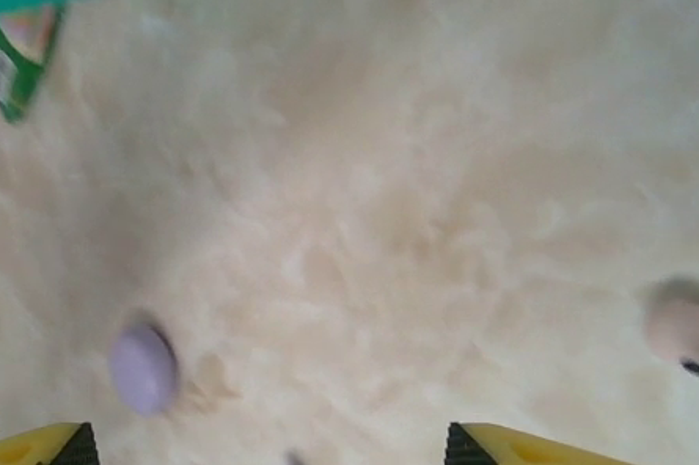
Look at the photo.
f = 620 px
### Which way should the camera pan to bring the round lavender charging case near (x=145, y=366) to the centre of the view, left or right?
left

### Which side of the image, left or right, is farther from the round lavender charging case near (x=145, y=366)?
right

### If only the left half of the picture were kept, would the pink earbud near (x=693, y=332) be cropped out?
yes

